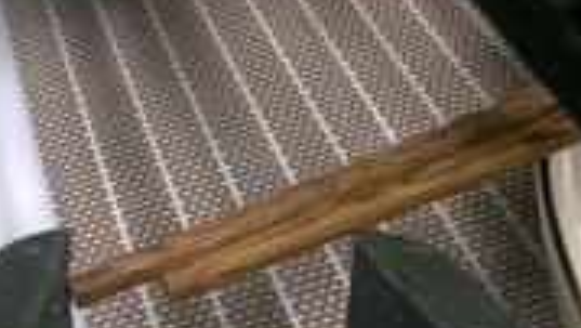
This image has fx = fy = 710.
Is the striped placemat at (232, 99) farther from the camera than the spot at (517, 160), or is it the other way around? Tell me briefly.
The striped placemat at (232, 99), by depth.
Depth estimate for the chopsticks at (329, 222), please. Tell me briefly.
Approximately 10.1 cm.
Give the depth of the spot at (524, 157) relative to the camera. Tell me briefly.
About 11.6 cm from the camera.
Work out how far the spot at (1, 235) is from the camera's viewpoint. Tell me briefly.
Roughly 14.0 cm from the viewpoint.
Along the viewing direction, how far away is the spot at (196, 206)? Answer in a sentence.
That's 14.8 cm.
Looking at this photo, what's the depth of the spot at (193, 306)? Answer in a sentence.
I'd say 13.3 cm.
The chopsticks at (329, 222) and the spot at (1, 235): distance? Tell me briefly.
About 7.6 cm apart.
